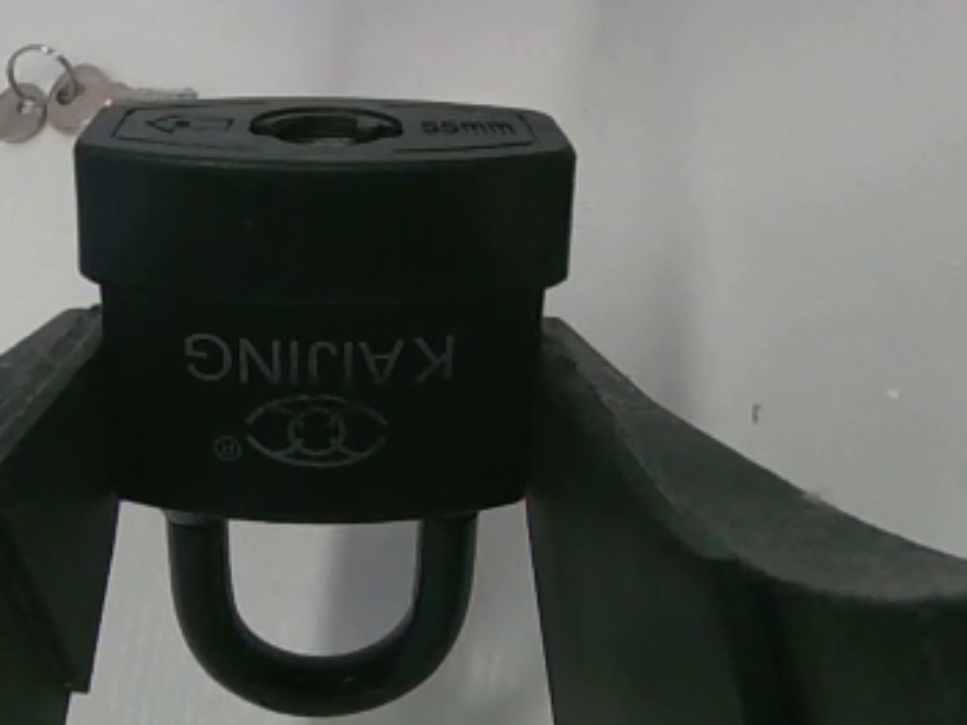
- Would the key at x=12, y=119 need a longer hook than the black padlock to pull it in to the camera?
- Yes
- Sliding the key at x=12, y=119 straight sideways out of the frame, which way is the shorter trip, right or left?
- Left
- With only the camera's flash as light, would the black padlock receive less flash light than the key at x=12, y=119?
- No
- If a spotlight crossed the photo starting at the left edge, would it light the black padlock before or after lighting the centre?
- Before
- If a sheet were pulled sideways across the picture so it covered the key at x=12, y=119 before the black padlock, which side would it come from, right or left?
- Left
